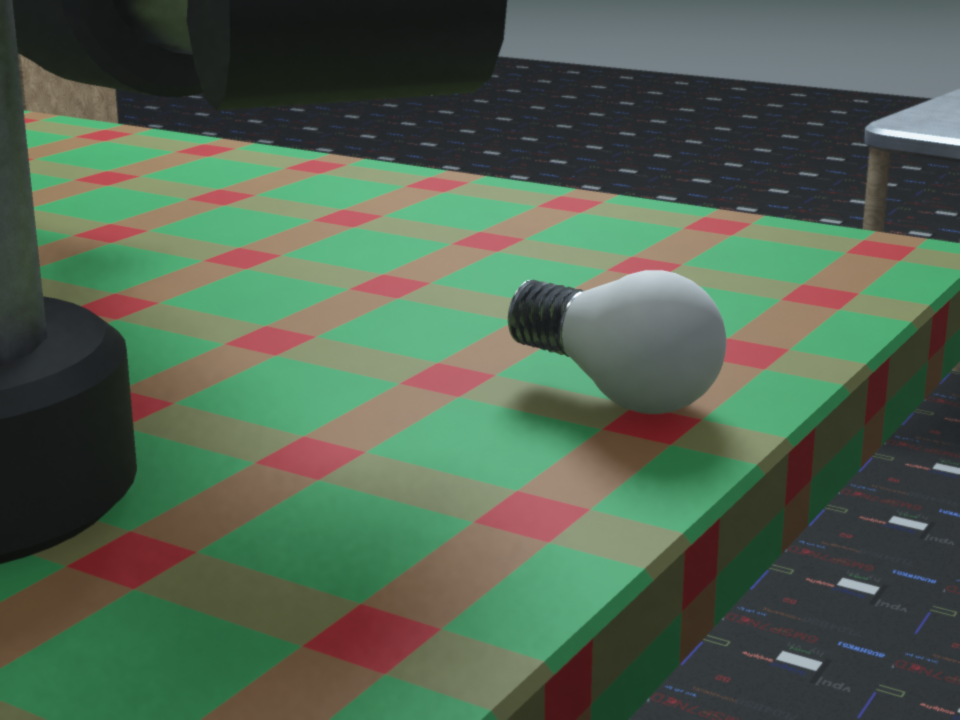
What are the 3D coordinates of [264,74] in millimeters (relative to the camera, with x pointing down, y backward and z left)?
(-62, -336, 47)

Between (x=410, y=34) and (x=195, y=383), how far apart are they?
0.351 ft

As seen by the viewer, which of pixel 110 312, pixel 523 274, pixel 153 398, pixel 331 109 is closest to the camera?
pixel 153 398

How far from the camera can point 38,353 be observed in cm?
30.7

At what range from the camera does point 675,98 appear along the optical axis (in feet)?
15.504

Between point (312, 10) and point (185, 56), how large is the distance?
9.5 centimetres

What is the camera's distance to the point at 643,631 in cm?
29.6

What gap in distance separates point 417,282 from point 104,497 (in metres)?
0.175

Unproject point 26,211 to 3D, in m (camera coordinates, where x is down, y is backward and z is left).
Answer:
(-0.029, -0.302, 0.088)

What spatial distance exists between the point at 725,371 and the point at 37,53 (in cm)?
20.5

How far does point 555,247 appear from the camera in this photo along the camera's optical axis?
502mm

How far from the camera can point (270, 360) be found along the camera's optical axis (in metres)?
0.404

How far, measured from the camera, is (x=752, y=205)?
3516 millimetres

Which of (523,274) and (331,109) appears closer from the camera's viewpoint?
(523,274)

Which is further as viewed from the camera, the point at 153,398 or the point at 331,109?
the point at 331,109

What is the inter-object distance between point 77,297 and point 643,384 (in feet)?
0.612

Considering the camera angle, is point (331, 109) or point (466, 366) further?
point (331, 109)

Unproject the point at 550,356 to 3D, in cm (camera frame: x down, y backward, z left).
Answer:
(-0.1, -40.6, -1.8)

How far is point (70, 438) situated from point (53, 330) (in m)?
0.032

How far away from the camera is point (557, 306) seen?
375 mm

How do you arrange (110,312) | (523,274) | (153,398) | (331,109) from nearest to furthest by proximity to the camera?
(153,398) → (110,312) → (523,274) → (331,109)

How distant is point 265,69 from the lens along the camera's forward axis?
0.335m

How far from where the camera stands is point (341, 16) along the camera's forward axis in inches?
13.05
